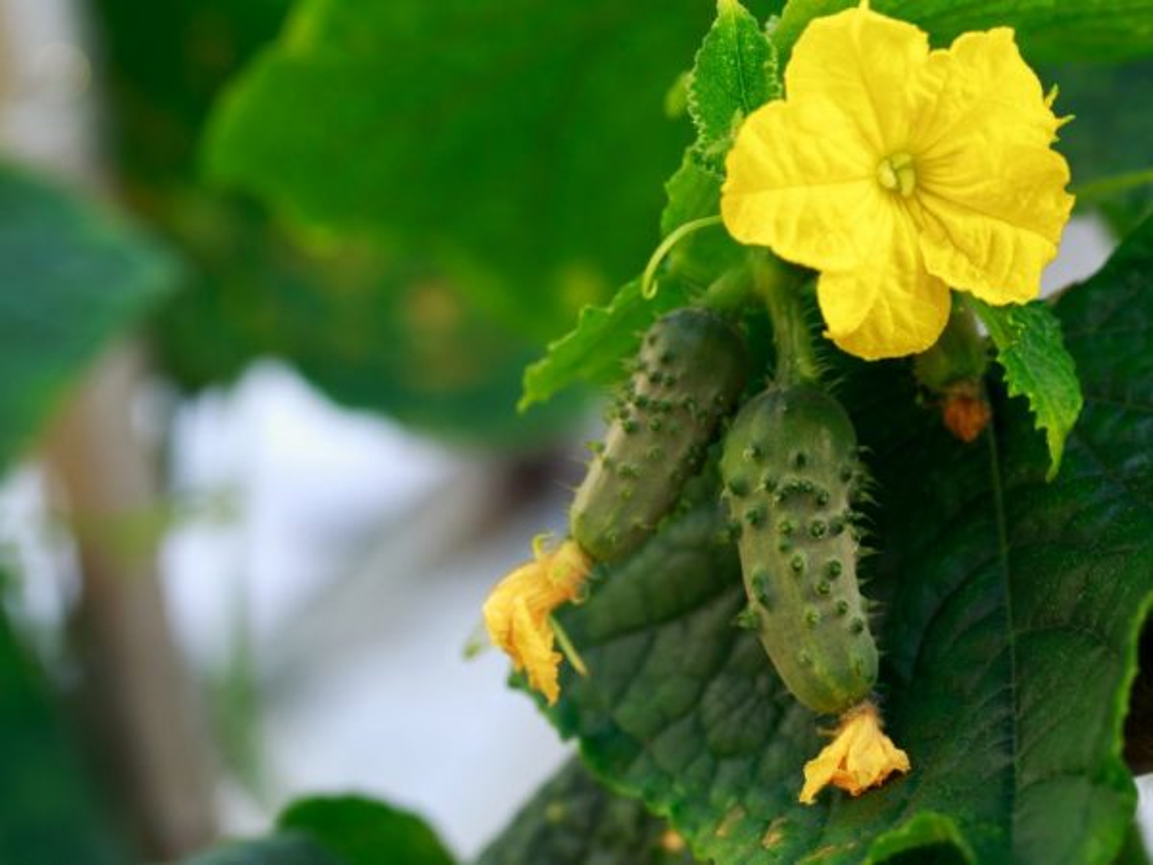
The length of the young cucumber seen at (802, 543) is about 4.3 centimetres.
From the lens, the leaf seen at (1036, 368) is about 35.5 centimetres away.
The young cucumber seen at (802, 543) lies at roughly 35.2 centimetres from the camera.
